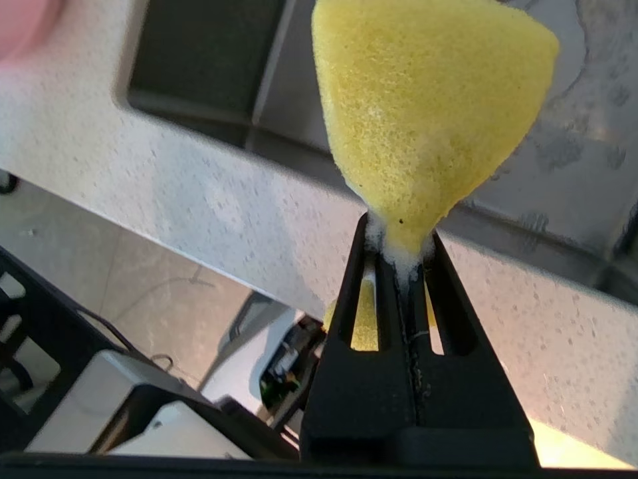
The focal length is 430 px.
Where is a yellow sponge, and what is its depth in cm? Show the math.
Pixel: (436, 65)
Edges: (327, 127), (529, 127)
Apparent size = 529 - 327 = 202 px
Real size ~ 4.7 cm
Depth = focal length * real size / apparent size = 430 * 4.7 / 202 = 10.0 cm
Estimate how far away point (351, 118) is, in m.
0.098
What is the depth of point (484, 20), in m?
0.096
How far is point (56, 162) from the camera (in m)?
0.410
